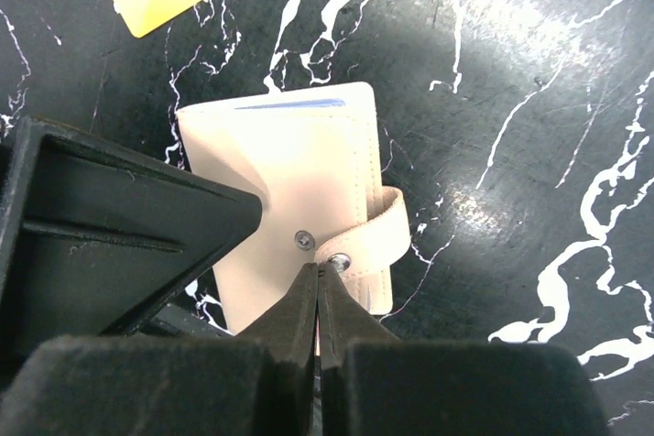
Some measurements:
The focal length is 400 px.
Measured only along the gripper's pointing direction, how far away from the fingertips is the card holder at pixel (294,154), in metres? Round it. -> 0.03 m
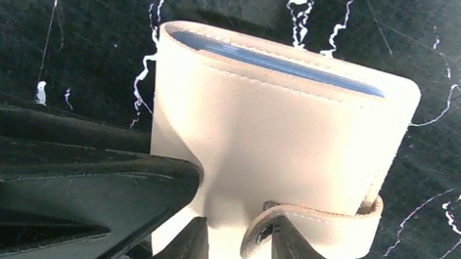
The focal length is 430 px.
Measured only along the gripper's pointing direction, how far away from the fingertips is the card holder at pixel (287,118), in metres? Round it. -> 0.01 m
